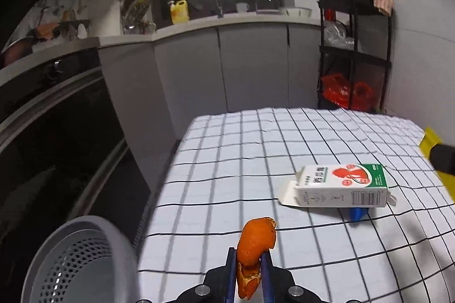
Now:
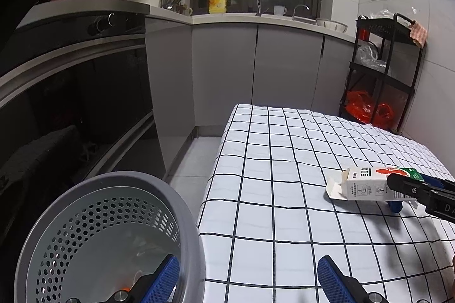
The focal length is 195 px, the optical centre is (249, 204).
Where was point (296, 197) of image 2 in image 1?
[233, 221]
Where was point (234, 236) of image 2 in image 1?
[166, 272]
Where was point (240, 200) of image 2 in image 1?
[175, 233]
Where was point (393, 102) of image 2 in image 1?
[371, 79]
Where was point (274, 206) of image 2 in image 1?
[208, 234]
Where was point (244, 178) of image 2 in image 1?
[184, 206]
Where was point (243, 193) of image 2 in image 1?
[179, 223]
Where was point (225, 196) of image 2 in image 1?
[161, 230]
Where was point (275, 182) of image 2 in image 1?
[214, 206]
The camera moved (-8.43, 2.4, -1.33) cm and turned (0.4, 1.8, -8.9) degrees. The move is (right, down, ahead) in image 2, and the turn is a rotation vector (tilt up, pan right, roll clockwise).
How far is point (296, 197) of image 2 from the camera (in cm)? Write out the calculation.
Match in image 1: (233, 221)
Lens distortion: small
Without the rotation = (233, 221) rotated by (-0.4, -1.8, 8.9) degrees = (224, 219)
Parallax in x = 224 - 296 = -72 px
Pixels from centre = 224 - 249 = -25 px
Depth = (focal length * move right - pixels from centre * move ahead) / parallax = (195 * (-8.43) - (-25) * (-1.33)) / (-72) = (-1643.85 - 33.25) / (-72) = -1677.1 / (-72) = 23.3 cm
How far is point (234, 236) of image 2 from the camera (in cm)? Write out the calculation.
Match in image 1: (166, 272)
Lens distortion: too large to triangulate
Estimated depth ≈ 18.6 cm
